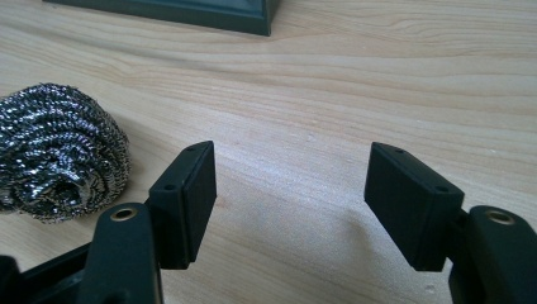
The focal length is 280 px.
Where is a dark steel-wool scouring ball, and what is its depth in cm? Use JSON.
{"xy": [66, 160], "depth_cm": 9.9}
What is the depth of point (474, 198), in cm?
11.2
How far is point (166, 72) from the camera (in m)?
0.179
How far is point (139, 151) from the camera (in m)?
0.146
